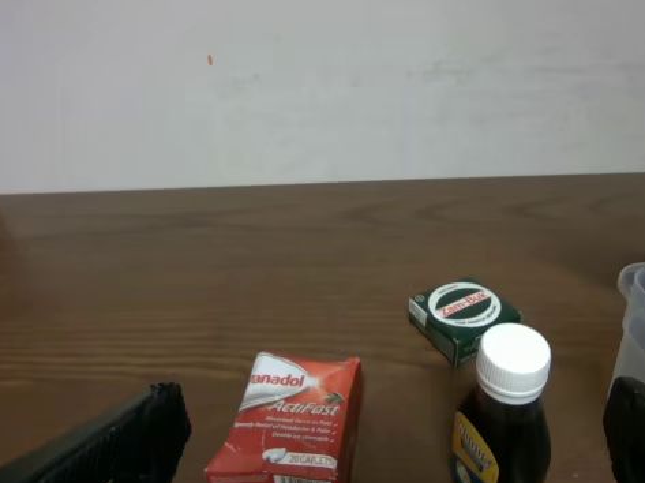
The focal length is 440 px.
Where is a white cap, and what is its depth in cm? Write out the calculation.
Pixel: (513, 360)
Opposite edges: (505, 403), (521, 324)
Apparent span = √((521 - 505)² + (403 - 324)²) = 81 px
Actual span ≈ 3.5 cm
Distance = focal length × actual span / apparent span = 440 × 3.5 / 81 = 19.0 cm
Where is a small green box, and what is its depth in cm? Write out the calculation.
Pixel: (458, 309)
Opposite edges: (428, 338), (490, 290)
Apparent span = √((490 - 428)² + (338 - 290)²) = 78 px
Actual span ≈ 6.2 cm
Distance = focal length × actual span / apparent span = 440 × 6.2 / 78 = 35.0 cm
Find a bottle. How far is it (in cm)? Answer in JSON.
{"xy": [501, 445], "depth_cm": 19.8}
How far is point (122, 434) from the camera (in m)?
0.074
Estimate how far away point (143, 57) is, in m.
0.558
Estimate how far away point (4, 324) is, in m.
0.391
